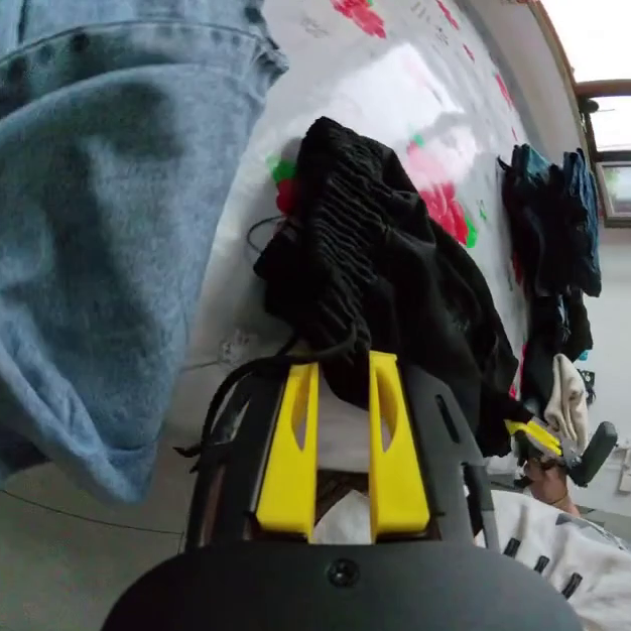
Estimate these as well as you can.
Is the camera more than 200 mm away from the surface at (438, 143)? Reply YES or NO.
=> YES.
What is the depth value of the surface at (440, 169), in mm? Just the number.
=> 430
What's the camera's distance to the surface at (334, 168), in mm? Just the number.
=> 209
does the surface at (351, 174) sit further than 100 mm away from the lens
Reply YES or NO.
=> YES.
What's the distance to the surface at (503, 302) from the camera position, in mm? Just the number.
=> 646
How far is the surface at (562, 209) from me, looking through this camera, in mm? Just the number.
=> 574
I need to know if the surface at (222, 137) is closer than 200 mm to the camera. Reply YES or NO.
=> YES.
